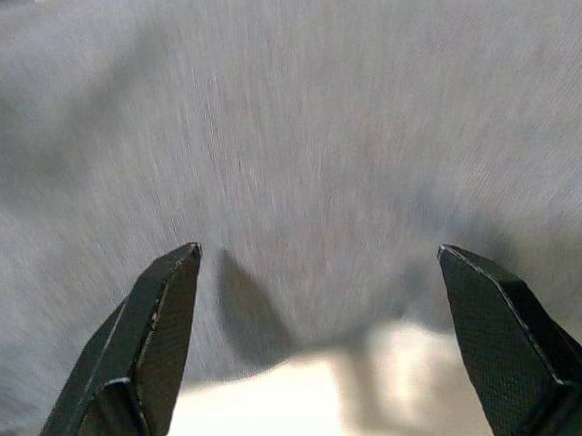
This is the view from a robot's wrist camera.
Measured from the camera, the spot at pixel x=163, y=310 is 3.2 inches away.
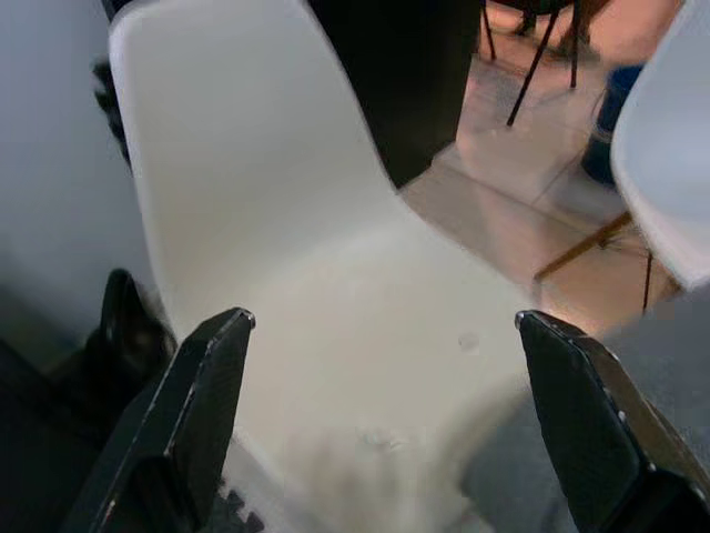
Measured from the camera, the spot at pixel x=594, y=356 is 3.3 inches away.
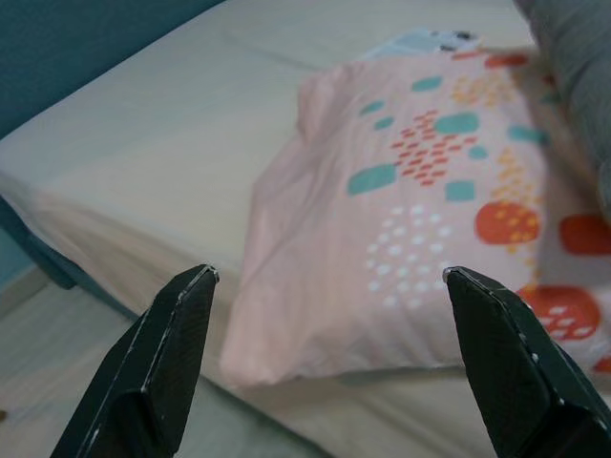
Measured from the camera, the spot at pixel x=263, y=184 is 17.5 inches away.
